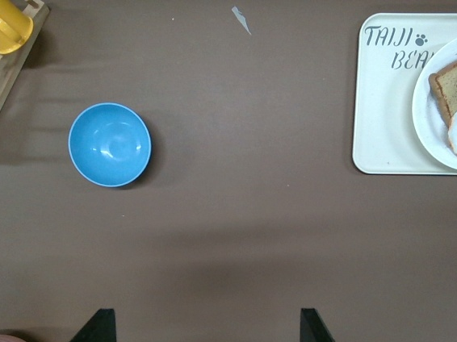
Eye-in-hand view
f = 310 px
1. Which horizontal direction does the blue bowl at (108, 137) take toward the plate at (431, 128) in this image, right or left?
right
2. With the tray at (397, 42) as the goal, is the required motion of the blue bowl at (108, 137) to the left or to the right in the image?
right
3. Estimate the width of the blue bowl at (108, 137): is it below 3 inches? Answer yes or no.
No
